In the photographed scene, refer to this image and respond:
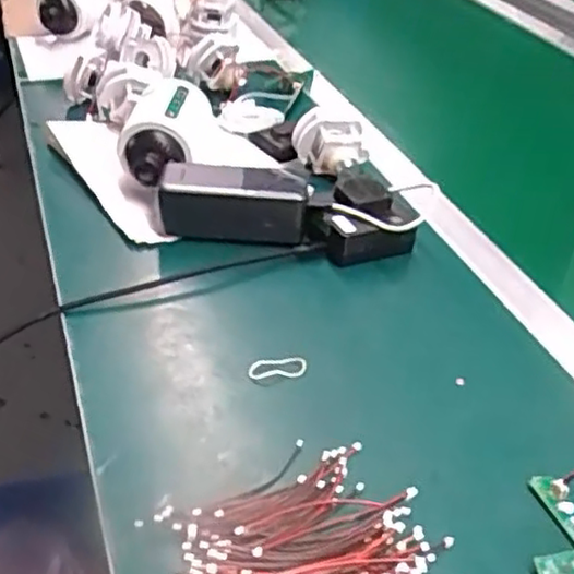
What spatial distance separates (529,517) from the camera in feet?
1.527

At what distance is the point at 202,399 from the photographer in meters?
0.521

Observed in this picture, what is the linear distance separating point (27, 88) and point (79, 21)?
6.50 inches

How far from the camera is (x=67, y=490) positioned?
0.985 metres

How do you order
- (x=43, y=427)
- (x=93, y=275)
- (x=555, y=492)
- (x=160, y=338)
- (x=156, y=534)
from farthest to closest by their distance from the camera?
(x=43, y=427), (x=93, y=275), (x=160, y=338), (x=555, y=492), (x=156, y=534)

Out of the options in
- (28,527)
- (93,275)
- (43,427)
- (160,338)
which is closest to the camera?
(160,338)

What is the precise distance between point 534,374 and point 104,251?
364 mm

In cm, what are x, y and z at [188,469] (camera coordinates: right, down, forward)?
(-6.2, 11.4, 46.7)

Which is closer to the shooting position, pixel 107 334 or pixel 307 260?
pixel 107 334

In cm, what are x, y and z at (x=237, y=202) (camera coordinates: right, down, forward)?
(-4.3, -7.1, 63.8)

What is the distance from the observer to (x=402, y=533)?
0.434m

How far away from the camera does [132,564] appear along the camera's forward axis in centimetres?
40.6

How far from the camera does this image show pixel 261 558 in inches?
16.11

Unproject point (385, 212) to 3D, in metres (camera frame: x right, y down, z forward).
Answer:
(0.083, -0.063, 0.653)

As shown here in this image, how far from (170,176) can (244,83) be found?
26.8 centimetres

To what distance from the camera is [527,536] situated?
0.453 m

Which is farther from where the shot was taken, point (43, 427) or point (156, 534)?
point (43, 427)

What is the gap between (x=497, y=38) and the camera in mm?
1150

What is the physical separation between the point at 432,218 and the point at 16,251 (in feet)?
5.616

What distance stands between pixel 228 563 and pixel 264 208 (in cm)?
32.0

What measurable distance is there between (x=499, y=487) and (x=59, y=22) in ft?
2.783

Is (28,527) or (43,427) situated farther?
(43,427)

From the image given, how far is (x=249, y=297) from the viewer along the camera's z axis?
609 millimetres
